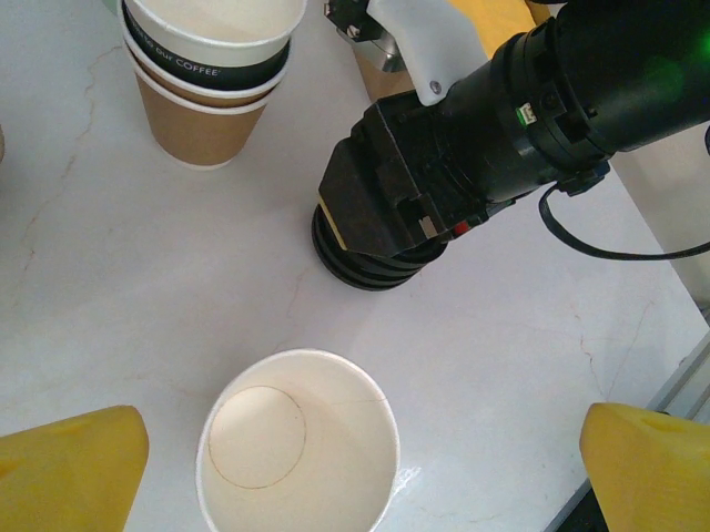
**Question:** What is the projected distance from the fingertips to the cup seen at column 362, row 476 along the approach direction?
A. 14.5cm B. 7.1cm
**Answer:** B. 7.1cm

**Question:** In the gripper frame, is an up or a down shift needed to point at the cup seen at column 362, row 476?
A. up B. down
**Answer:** B. down

